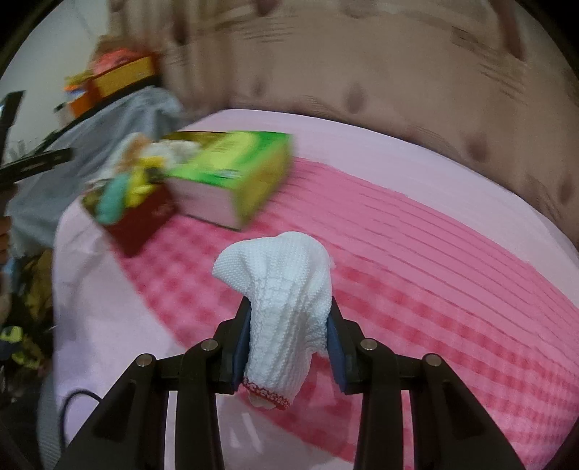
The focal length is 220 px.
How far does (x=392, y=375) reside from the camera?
0.058m

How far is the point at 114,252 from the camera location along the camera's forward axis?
0.717 ft

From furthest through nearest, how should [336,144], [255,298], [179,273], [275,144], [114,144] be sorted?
[114,144]
[336,144]
[275,144]
[179,273]
[255,298]

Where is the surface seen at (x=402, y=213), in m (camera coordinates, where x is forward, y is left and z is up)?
(0.246, -0.142, 0.039)

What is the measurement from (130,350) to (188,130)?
0.549 meters

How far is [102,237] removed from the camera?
0.240 metres

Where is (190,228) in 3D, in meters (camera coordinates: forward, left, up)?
(0.239, 0.112, 0.019)

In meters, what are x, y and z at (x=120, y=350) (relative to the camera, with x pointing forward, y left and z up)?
(0.137, 0.148, -0.093)

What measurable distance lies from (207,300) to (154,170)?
0.175m

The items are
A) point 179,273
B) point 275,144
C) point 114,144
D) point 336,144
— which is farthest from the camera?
point 114,144

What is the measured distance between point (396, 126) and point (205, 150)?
37.7cm

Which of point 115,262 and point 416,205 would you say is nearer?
point 115,262

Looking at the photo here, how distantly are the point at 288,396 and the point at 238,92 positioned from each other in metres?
0.742

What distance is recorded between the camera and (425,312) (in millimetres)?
162

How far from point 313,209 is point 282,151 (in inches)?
3.39

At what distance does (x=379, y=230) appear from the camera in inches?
8.94

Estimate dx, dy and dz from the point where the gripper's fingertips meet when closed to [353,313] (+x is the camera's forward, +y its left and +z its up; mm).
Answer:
(38, -52, -18)

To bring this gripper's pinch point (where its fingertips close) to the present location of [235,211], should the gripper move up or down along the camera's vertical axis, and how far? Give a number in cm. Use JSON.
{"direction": "up", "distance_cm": 7.1}

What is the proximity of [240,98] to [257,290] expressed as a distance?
69.0 centimetres

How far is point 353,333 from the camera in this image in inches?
3.30

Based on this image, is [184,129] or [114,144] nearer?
[184,129]

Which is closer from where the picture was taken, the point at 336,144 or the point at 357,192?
the point at 357,192

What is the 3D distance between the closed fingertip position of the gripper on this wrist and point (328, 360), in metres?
0.057

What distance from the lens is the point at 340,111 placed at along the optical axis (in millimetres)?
433

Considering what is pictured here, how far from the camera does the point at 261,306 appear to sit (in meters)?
0.093

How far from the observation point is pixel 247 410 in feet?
0.390

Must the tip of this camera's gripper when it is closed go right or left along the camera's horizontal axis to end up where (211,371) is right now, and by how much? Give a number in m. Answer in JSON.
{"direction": "left", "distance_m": 0.028}
